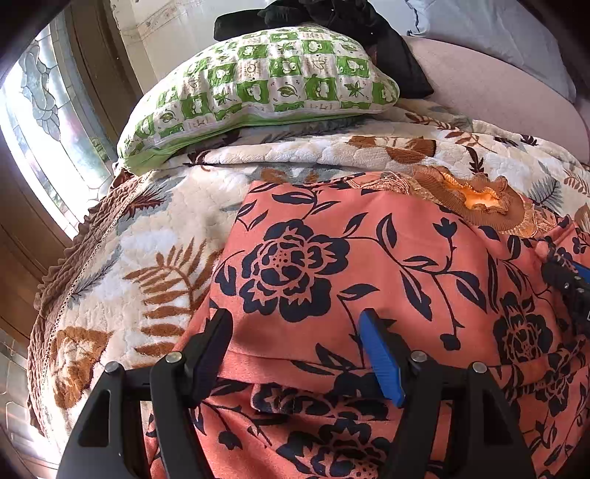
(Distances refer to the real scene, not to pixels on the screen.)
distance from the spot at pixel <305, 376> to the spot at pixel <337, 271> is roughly 2.6 inches
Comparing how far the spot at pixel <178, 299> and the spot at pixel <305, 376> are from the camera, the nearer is the spot at pixel <305, 376>.
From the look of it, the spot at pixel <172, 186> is 12.2 inches from the camera.
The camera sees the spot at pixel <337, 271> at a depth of 5.5 inches.
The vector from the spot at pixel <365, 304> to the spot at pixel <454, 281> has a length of 2.5 inches.
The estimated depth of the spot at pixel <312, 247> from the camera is 6.0 inches.
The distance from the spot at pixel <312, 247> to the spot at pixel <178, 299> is 4.7 inches.
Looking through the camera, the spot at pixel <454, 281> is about 4.7 inches away.
